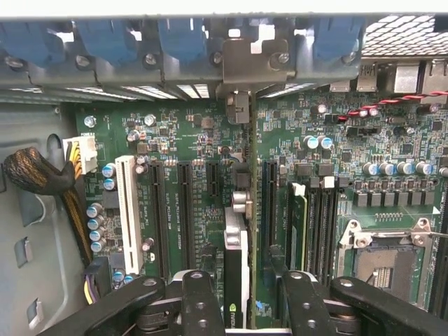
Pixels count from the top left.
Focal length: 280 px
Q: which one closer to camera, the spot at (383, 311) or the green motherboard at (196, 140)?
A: the spot at (383, 311)
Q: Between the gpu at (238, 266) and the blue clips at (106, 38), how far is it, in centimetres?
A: 11.3 cm
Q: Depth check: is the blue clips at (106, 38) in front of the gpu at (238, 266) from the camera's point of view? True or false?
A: true
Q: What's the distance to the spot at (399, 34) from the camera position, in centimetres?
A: 11.6 cm
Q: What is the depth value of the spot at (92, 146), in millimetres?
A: 191 mm
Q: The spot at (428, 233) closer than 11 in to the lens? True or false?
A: true
